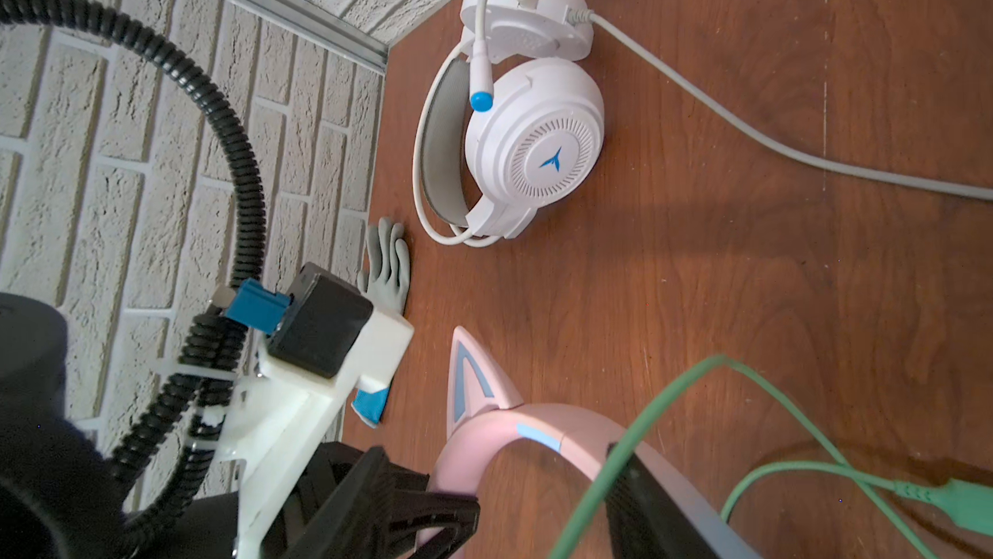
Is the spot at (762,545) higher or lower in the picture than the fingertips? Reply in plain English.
In the picture, the spot at (762,545) appears lower than the fingertips.
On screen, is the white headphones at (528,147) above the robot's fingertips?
Yes.
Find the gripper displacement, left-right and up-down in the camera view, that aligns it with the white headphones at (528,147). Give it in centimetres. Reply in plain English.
Move 2.2 cm right and 3.0 cm up.
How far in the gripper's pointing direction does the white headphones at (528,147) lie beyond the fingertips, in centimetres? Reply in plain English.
Something like 17.7 cm.
